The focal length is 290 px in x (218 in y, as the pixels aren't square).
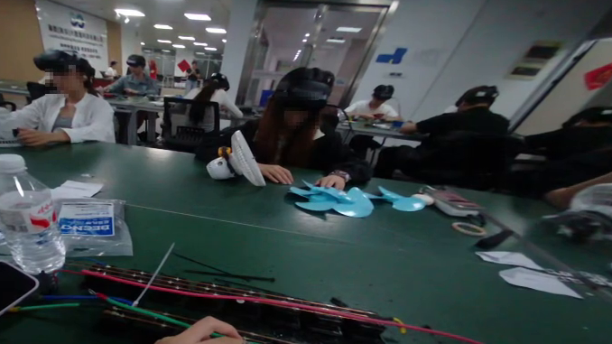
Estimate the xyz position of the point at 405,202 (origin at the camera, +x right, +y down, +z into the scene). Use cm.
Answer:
(27.6, 13.0, 102.4)

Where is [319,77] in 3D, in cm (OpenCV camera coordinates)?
(2.2, -40.3, 117.2)

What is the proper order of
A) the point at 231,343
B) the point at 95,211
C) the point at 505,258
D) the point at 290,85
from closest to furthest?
the point at 231,343
the point at 95,211
the point at 505,258
the point at 290,85

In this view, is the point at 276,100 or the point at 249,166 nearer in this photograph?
the point at 249,166

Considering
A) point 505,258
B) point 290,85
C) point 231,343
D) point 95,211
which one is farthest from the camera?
point 290,85

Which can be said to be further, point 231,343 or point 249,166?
point 249,166

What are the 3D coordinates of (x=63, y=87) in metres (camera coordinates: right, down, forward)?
(-1.162, -0.599, 1.293)

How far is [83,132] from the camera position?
1112 millimetres

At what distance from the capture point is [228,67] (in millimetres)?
6071

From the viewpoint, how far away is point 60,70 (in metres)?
1.267

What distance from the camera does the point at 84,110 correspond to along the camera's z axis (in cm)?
131.4

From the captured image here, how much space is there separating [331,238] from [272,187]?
0.336m

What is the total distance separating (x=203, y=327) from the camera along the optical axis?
23.5 centimetres

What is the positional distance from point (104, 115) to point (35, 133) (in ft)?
1.510

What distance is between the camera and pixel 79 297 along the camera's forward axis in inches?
10.36

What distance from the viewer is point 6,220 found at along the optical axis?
0.824 feet

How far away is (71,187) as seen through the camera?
629 millimetres

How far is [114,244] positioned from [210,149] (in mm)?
724

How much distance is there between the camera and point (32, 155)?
87.6 cm

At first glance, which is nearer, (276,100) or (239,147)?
(239,147)

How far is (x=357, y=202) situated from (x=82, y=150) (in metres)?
1.128

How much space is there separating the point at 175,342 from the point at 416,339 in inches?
13.20

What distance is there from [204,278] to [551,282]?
674 millimetres
